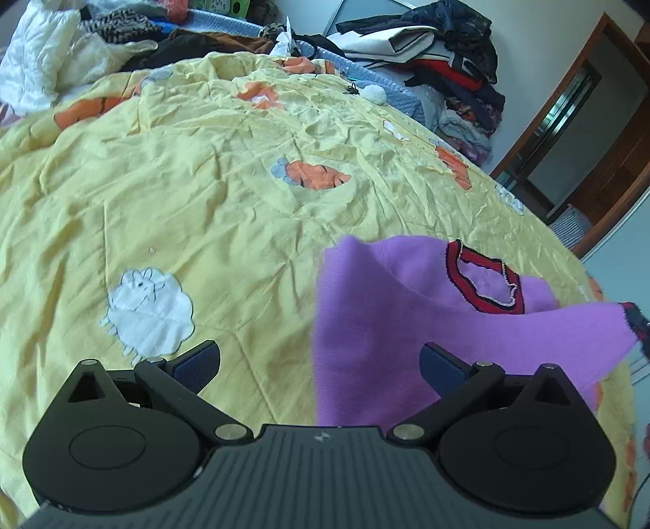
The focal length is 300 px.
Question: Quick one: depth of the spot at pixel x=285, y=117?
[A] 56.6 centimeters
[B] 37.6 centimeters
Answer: B

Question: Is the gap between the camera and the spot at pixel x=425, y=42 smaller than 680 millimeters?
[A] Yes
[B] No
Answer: B

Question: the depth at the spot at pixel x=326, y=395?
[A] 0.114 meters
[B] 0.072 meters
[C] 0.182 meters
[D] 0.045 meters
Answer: C

